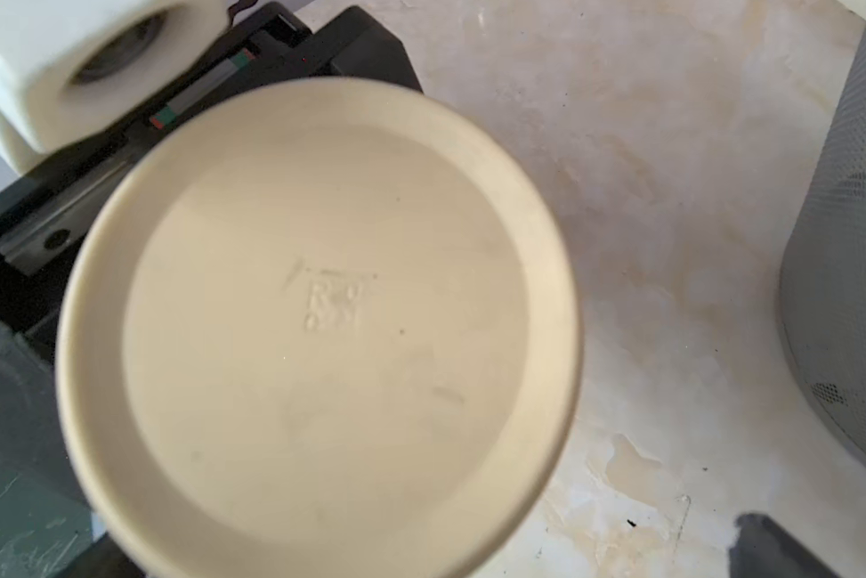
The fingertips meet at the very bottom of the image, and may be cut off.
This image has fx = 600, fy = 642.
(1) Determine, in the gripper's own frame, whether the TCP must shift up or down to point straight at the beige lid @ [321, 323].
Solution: up
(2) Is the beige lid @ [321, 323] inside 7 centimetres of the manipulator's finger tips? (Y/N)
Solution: Y
